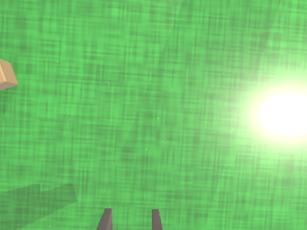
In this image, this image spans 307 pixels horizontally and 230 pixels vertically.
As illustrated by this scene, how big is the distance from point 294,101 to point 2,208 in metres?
0.313

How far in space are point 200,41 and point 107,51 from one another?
0.304 ft

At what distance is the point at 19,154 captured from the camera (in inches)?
8.72

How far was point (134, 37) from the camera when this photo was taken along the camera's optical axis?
231mm

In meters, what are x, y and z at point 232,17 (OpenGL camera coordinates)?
(0.078, 0.097, -0.239)

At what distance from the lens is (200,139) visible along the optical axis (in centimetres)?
23.8

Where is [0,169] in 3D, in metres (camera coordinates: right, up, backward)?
(-0.150, -0.053, -0.220)

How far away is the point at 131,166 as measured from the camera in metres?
0.232

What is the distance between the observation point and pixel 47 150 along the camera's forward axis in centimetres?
22.4

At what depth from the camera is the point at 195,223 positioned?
0.239 m

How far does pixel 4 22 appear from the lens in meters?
0.219

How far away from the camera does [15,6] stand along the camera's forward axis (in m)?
0.220

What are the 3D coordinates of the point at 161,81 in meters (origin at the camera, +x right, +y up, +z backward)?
(0.008, 0.033, -0.234)

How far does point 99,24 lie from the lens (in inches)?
8.95
